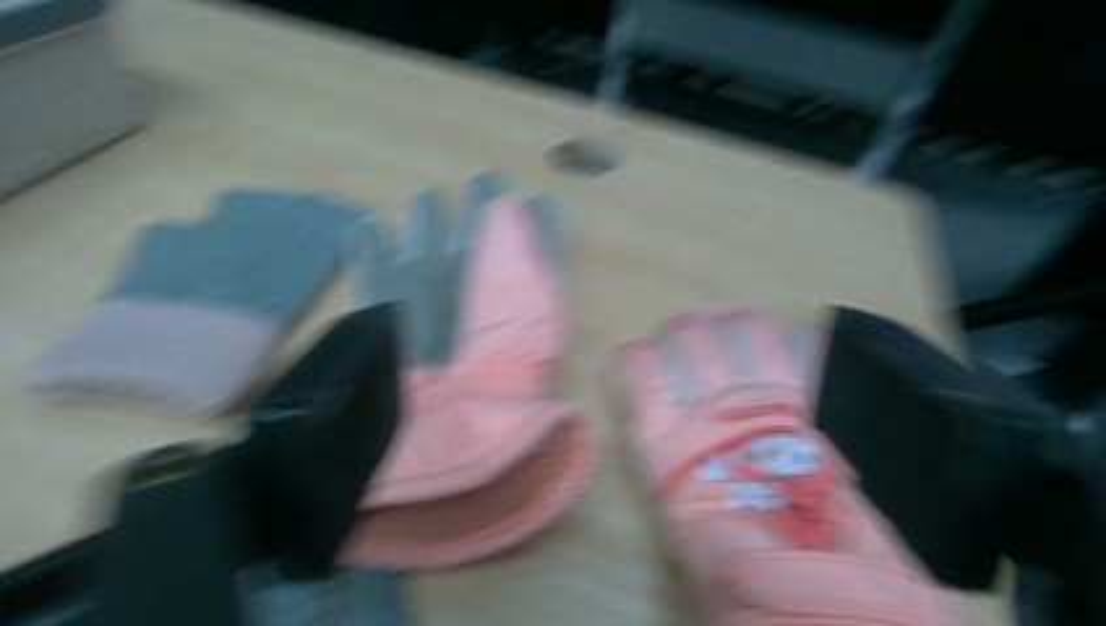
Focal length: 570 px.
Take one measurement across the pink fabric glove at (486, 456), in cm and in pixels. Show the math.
Actual span ≈ 13.2 cm
Edges: (448, 565), (553, 267)
Span in the image = √((553 − 448)² + (565 − 267)²) = 316 px
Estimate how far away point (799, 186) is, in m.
0.44
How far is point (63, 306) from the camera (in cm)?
27.0
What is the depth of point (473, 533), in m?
0.20
